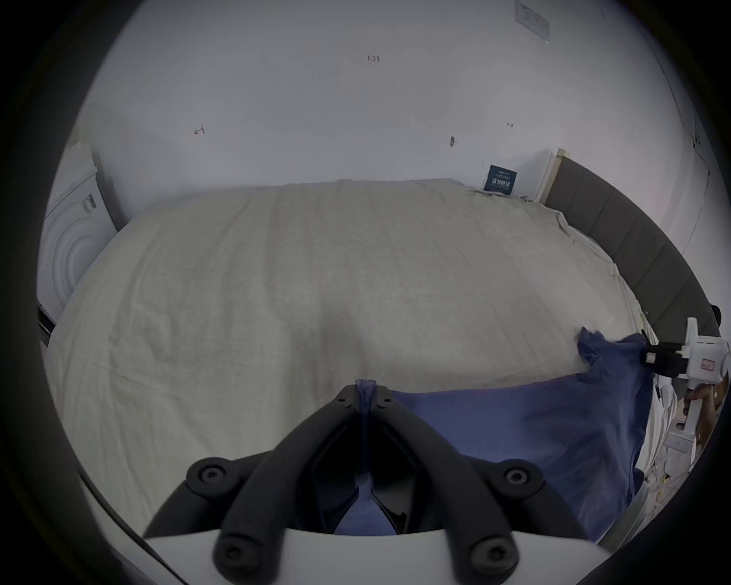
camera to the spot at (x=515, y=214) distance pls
630 mm

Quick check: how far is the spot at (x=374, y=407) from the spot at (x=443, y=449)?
36 mm

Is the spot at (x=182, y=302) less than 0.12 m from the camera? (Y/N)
N

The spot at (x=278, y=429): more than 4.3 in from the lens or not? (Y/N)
Y

